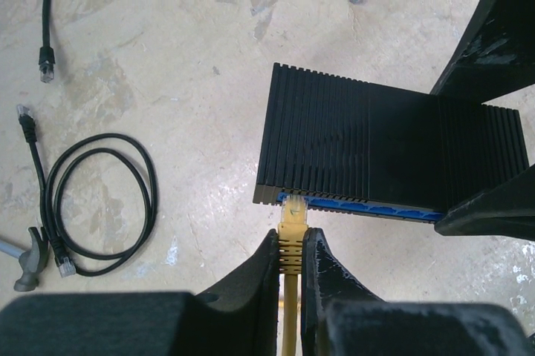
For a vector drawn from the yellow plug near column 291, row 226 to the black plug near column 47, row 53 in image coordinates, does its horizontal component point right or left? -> left
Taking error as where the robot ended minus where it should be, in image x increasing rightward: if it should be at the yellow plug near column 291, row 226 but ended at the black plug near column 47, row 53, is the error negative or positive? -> negative
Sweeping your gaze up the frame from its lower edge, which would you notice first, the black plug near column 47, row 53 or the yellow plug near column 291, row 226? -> the yellow plug
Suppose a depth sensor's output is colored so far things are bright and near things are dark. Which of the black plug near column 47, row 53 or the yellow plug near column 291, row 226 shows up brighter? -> the black plug
